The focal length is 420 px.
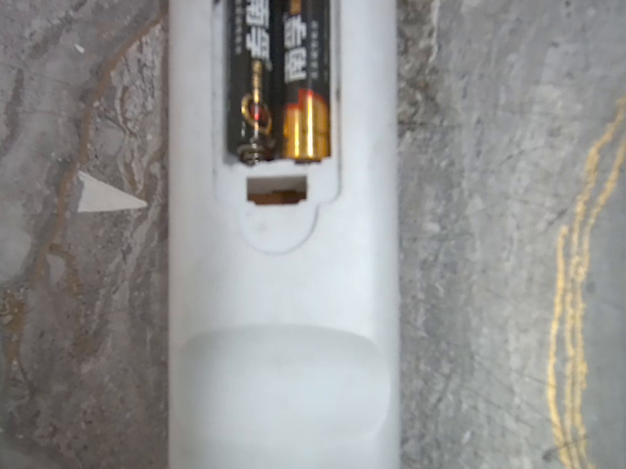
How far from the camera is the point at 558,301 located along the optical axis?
9.7 centimetres

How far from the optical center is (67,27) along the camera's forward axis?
0.373 feet

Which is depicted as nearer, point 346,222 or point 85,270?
point 346,222

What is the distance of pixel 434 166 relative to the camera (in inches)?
4.05

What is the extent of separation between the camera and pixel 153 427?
98mm

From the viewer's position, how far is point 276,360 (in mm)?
79

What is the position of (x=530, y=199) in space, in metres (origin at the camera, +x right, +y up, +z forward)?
(0.049, 0.007, 0.101)

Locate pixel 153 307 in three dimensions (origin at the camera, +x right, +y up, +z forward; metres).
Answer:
(-0.040, -0.018, 0.102)

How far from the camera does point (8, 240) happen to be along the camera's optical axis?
107 mm

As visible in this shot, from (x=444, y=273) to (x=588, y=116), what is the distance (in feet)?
0.149

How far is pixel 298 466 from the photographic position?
3.02 inches

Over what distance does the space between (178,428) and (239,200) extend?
0.148 feet

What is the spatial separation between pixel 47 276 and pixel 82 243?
0.013 meters

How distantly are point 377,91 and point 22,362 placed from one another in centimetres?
10.7

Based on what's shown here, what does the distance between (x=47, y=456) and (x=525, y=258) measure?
126mm

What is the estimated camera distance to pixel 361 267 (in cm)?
8.2

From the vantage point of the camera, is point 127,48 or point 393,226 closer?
point 393,226

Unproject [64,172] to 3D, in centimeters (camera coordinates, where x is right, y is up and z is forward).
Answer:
(-6.6, 1.5, 10.8)

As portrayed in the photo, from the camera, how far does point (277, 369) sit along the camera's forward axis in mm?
79

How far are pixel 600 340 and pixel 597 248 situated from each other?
1.9 centimetres

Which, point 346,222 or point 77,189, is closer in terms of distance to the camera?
point 346,222
